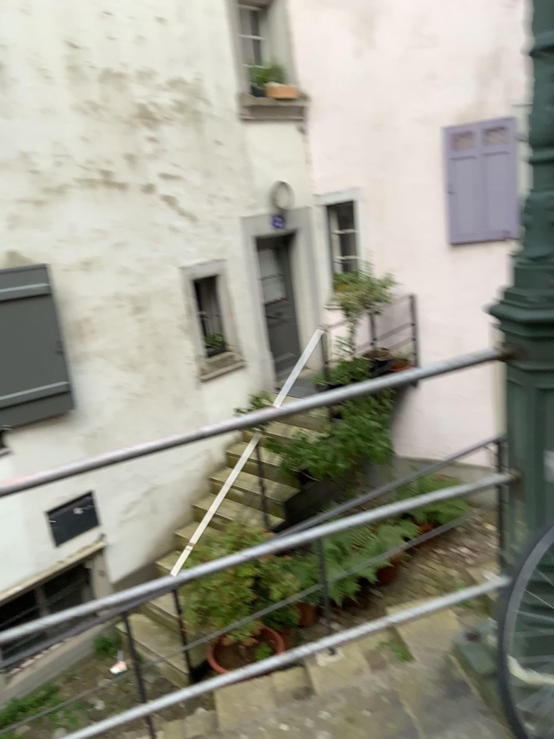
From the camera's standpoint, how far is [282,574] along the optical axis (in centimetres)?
450

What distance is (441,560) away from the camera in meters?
3.96

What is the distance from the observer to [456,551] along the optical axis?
406cm

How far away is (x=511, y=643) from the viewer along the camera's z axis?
5.41 feet

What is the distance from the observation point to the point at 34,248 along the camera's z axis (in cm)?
488

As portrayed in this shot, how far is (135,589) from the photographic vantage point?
4.71 feet

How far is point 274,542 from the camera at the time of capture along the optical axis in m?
1.63

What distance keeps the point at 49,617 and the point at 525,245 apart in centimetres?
130

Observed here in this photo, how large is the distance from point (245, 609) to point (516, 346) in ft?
11.1

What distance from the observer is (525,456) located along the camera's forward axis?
145 cm

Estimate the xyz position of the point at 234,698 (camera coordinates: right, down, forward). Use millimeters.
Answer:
(-243, 1812, 3348)

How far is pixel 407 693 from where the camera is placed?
5.54 ft

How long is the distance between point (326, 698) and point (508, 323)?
1.16 m

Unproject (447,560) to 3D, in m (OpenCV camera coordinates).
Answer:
(1.08, 1.23, 3.92)

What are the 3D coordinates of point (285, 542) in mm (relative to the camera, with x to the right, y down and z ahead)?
(20, 456, 1593)
